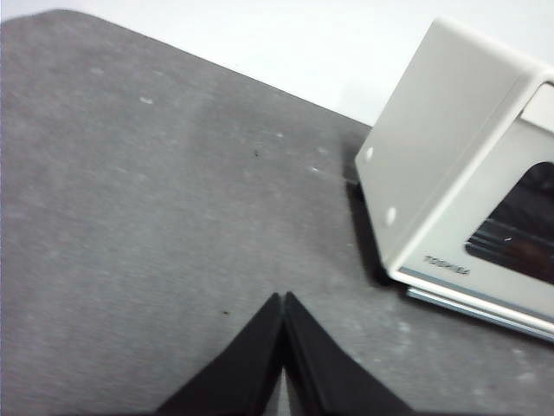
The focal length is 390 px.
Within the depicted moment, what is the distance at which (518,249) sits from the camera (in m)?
0.306

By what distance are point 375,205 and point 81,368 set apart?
0.911 feet

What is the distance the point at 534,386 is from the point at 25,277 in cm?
38.7

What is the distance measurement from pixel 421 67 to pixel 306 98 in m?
0.341

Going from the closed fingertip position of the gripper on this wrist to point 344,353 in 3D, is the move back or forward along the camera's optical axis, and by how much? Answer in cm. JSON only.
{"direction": "back", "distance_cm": 4.0}

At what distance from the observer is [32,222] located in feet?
0.862

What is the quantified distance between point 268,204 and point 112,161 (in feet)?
0.484

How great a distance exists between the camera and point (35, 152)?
0.319 m

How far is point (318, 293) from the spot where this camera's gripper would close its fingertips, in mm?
198

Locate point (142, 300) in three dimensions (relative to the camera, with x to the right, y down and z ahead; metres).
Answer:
(-0.089, 0.058, 0.247)

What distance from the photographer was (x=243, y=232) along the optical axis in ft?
1.116

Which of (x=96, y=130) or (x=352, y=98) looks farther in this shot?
(x=352, y=98)

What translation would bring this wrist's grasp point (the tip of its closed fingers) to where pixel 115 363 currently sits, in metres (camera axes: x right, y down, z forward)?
(-0.090, 0.053, 0.087)

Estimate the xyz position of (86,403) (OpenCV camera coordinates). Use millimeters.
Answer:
(-95, 94, 190)

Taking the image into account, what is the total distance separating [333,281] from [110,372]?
18.7 cm

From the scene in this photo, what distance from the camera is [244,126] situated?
1.700ft

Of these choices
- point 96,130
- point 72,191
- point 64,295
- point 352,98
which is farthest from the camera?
point 352,98

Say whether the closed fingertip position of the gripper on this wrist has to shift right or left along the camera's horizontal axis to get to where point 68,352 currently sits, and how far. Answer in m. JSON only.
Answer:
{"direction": "left", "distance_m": 0.112}

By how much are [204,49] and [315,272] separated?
1.627ft

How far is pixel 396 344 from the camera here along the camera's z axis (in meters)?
0.304

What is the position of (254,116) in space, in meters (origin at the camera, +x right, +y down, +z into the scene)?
(-0.041, -0.131, 0.562)

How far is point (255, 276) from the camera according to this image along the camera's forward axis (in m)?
0.304

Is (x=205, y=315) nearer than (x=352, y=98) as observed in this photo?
Yes

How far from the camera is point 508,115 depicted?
0.246 metres

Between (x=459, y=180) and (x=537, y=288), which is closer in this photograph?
(x=459, y=180)

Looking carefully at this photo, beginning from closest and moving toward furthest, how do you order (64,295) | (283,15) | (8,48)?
(64,295) < (8,48) < (283,15)

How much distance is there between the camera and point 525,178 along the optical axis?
0.269 m
